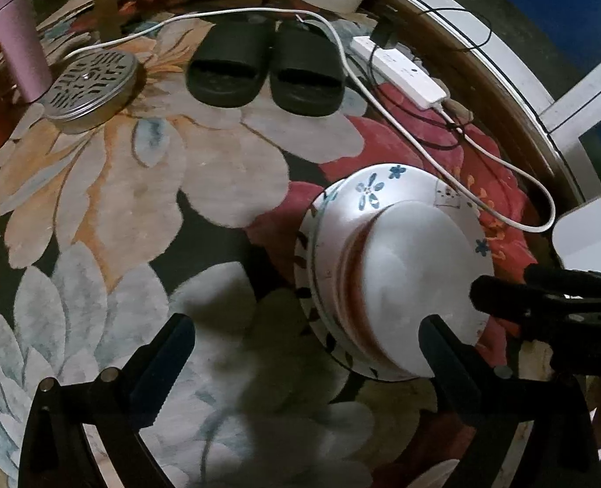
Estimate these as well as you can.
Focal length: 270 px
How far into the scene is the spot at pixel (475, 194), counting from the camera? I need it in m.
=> Depth: 0.341 meters.
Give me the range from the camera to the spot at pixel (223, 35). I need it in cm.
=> Roughly 25.2 centimeters.
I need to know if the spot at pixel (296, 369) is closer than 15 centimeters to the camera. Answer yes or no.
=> No.
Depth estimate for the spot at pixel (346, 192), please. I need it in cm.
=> The camera is 21.8 centimeters from the spot at pixel (346, 192).
